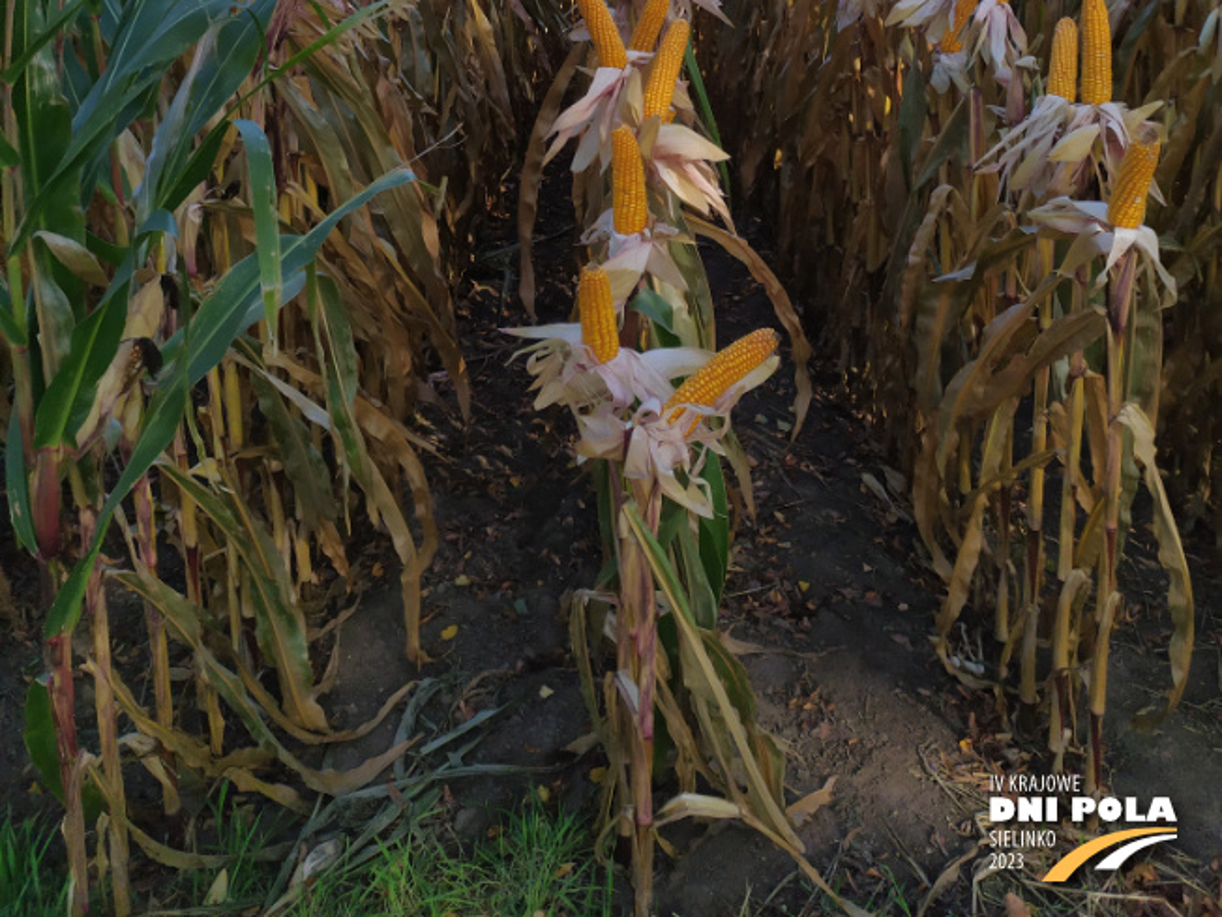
Can you measure the yellow corn cob seen at 724,370 to the green corn leaf seen at 192,372?
1) 0.39 metres
2) 0.68 metres
2
Guess how far the yellow corn cob seen at 724,370 is from the lens.
1) 2.86 metres
2) 0.88 metres
3) 1.93 metres
4) 1.30 metres
3
the depth at the corn leaf seen at 1166,557?
1) 2.23 metres
2) 1.20 metres
3) 0.65 metres
1
